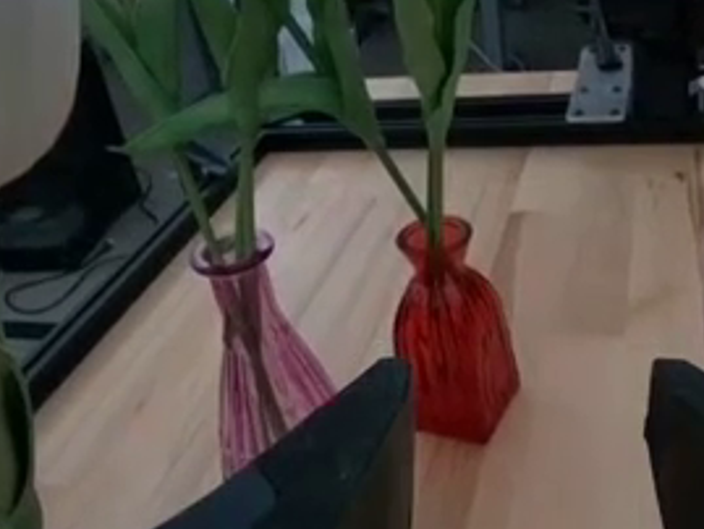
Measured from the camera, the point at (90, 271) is 2407 mm away.
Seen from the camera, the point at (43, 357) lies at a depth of 562 mm.
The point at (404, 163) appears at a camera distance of 742 mm.
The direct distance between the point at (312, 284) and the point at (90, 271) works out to 1927 mm.
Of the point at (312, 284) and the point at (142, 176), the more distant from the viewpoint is the point at (142, 176).
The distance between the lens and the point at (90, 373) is 564 mm.
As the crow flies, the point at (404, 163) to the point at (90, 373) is 318 mm.
